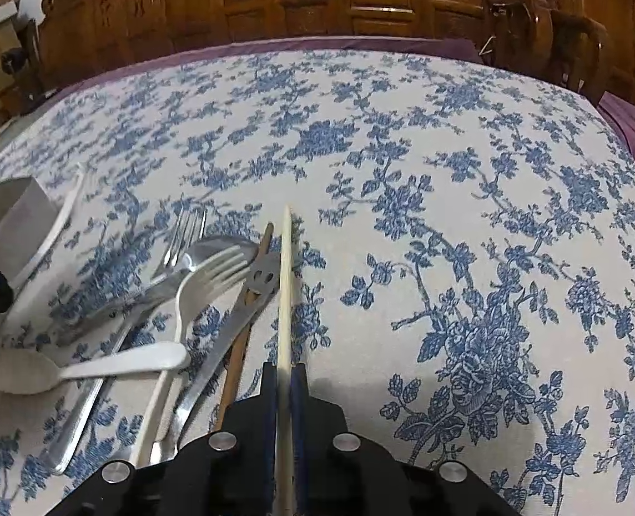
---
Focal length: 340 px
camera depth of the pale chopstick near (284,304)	16.4 centimetres
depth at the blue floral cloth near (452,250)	19.1 centimetres
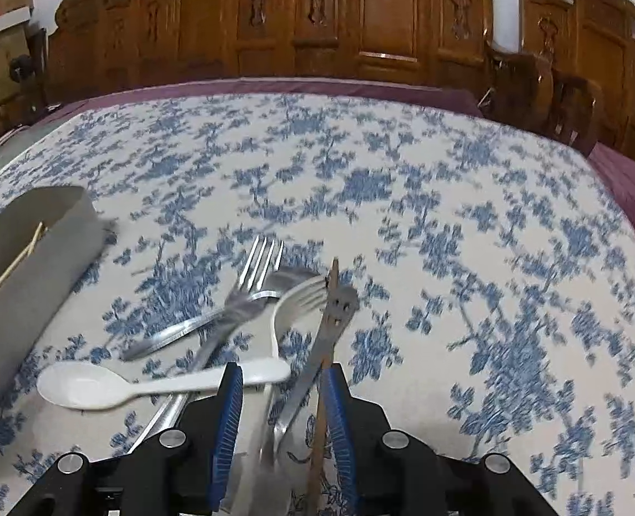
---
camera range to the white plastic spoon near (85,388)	16.1 centimetres
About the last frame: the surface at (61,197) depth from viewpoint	25.6 centimetres
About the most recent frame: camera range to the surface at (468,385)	17.3 centimetres
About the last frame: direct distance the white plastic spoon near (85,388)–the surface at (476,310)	25.7 centimetres
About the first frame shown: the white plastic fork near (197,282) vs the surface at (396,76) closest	the white plastic fork near (197,282)
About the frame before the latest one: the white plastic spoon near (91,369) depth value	14.8 centimetres
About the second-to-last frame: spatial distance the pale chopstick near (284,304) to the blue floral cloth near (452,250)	10.3 centimetres
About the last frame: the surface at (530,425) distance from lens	15.1 centimetres
